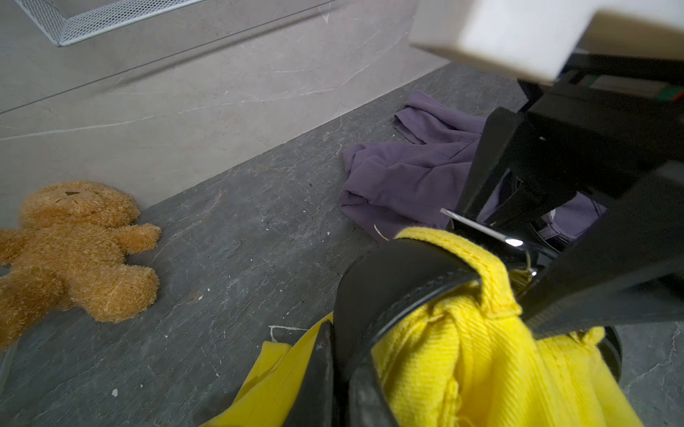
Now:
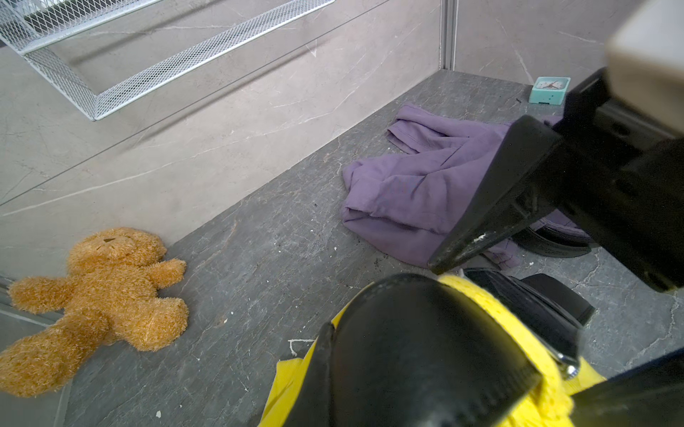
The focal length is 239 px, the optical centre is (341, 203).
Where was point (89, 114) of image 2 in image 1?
[53, 37]
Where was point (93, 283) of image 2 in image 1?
[48, 240]
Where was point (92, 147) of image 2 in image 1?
[57, 83]
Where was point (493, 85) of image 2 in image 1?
[506, 86]
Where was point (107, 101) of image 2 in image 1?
[78, 28]
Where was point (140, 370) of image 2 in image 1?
[98, 341]
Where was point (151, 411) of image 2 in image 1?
[106, 388]
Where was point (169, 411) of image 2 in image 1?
[127, 391]
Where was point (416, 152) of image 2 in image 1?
[423, 143]
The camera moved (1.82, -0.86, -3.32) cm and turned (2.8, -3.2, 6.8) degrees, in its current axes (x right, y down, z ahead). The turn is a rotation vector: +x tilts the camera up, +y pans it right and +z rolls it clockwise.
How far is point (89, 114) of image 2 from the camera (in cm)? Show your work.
Match in image 1: (53, 37)
Lens distortion: small, but non-square pixels can throw off triangulation
Depth by eye: about 32.9 cm
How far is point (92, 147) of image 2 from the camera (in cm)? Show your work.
Match in image 1: (57, 83)
Lens distortion: small, but non-square pixels can throw off triangulation
Depth by eye: about 43.2 cm
